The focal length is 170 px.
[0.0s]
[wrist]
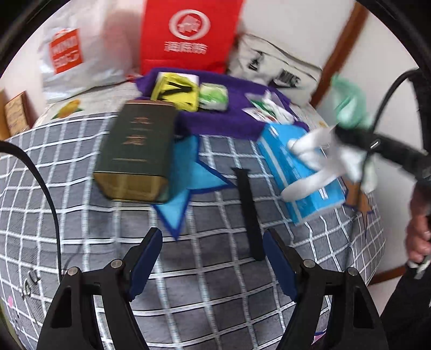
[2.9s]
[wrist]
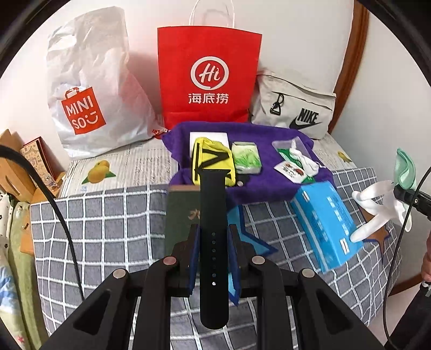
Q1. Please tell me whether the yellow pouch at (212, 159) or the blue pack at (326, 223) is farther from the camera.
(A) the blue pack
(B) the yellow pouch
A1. B

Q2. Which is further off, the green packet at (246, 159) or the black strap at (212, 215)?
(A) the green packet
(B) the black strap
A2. A

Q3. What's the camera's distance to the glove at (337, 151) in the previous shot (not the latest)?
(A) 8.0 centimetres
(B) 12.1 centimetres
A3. B

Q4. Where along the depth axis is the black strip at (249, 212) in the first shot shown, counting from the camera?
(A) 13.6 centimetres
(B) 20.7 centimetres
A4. B

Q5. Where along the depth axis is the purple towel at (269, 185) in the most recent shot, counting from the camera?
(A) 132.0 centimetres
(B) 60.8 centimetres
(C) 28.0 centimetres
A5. C

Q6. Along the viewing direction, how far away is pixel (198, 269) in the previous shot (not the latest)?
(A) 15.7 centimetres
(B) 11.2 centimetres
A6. A

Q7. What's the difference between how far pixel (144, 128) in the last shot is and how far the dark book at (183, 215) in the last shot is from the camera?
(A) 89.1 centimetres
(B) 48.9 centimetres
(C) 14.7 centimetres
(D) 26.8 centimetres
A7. C

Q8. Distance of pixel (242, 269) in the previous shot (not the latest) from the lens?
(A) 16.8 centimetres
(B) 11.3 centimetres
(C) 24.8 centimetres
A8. A

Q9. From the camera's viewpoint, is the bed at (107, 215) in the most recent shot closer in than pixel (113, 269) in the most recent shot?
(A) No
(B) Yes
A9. A

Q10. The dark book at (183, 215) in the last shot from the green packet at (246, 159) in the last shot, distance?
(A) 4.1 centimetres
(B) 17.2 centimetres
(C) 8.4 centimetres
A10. B

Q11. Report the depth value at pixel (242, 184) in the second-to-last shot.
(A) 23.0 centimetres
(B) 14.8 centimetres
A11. A

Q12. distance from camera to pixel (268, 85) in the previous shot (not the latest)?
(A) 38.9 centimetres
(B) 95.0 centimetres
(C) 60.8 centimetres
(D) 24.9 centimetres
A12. A

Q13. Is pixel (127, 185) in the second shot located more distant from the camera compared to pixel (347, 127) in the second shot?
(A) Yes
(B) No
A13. B

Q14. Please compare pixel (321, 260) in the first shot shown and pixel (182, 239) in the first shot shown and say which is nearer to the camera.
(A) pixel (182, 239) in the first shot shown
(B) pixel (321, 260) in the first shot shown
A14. A

